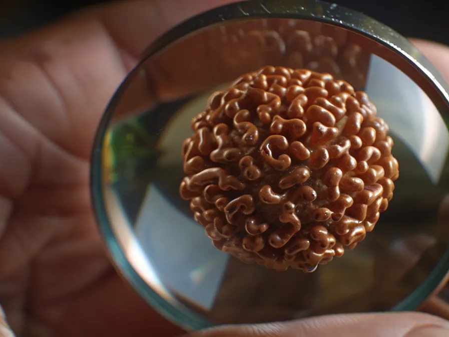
The 3D distance between the surface at (381, 42) and the brown textured bead at (288, 167) comes to 2.3 centimeters.
As far as I can tell, the glass lens surface at (256, 288) is 15.2 centimeters from the camera.
Along the camera's viewing axis, the brown textured bead at (288, 167) is 13.5 centimeters out.
The z-distance from the camera to the surface at (372, 259) is 15.0 centimeters.
The z-distance from the camera to the surface at (152, 223) is 15.2 centimeters.
